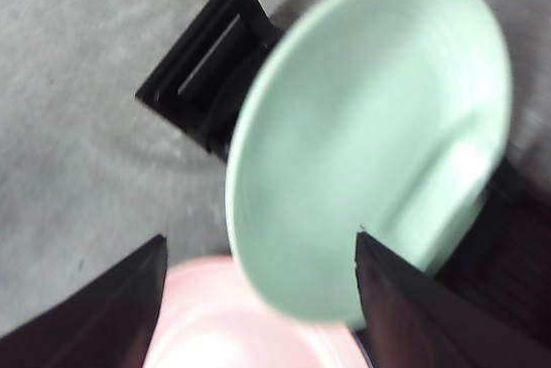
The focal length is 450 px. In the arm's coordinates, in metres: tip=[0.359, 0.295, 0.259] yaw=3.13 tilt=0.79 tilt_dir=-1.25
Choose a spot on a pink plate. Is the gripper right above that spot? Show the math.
Pink plate: at (218, 333)
Going straight down, the gripper lands at: (345, 285)
Offset right in the image ~ -0.100 m
Offset up in the image ~ -0.030 m
Image right, in the arm's axes = (cos(yaw), sin(yaw)) = (cos(3.13), sin(3.13)) = (-1.000, 0.012)
Image up, in the arm's axes = (-sin(yaw), cos(yaw)) = (-0.012, -1.000)
Move = offset right * image right + offset up * image up = -0.100 * (-1.000, 0.012) + (-0.030) * (-0.012, -1.000) = (0.100, 0.029) m
New position = tip + move = (0.359, 0.295) + (0.100, 0.029) = (0.459, 0.324) m
Length of the move = sqrt(0.100**2 + 0.029**2) = 0.104 m
Lined up (within 0.02 m)? 0.104 >= 0.02, so no
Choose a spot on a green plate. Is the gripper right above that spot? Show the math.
Green plate: at (373, 126)
Going straight down, the gripper lands at: (345, 285)
Offset right in the image ~ 0.026 m
Offset up in the image ~ 0.088 m
Image right, in the arm's axes = (cos(yaw), sin(yaw)) = (cos(3.13), sin(3.13)) = (-1.000, 0.012)
Image up, in the arm's axes = (-sin(yaw), cos(yaw)) = (-0.012, -1.000)
Move = offset right * image right + offset up * image up = 0.026 * (-1.000, 0.012) + 0.088 * (-0.012, -1.000) = (-0.027, -0.088) m
New position = tip + move = (0.359, 0.295) + (-0.027, -0.088) = (0.332, 0.207) m
Length of the move = sqrt((-0.027)**2 + (-0.088)**2) = 0.092 m
Lined up (within 0.02 m)? 0.092 >= 0.02, so no
